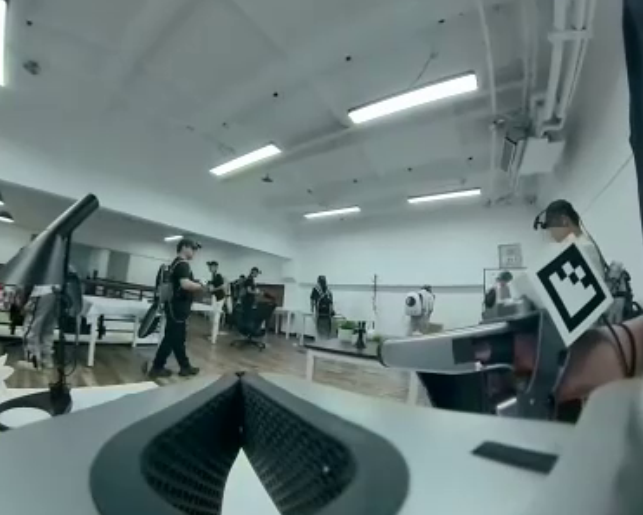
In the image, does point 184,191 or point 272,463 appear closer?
point 272,463

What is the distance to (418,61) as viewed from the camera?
2637 millimetres

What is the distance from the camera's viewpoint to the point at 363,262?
20.057 ft

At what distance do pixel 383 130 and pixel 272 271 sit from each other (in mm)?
3927

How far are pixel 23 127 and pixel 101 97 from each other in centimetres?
125.0

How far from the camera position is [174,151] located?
3.95m

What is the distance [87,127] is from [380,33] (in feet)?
13.65

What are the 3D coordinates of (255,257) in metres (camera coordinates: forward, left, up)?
(6.012, 1.518, -0.005)

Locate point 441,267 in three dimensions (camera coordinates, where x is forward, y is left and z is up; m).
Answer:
(5.502, -2.452, -0.216)

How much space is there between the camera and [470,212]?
17.513ft

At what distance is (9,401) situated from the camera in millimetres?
247

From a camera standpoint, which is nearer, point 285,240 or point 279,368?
point 279,368

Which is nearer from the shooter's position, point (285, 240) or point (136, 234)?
point (136, 234)

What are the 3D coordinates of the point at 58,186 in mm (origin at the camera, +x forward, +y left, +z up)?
(2367, 3602, 1029)

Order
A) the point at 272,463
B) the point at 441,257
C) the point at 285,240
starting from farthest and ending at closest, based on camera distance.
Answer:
the point at 285,240, the point at 441,257, the point at 272,463

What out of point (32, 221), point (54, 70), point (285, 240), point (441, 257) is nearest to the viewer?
point (54, 70)

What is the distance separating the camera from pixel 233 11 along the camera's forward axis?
1899 millimetres

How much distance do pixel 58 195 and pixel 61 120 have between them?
3.879 ft

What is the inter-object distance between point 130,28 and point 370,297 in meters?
6.18

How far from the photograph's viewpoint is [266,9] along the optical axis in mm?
1946

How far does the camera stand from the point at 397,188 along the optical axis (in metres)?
5.35

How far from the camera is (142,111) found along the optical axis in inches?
115.60

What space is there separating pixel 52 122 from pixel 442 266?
7.34 metres
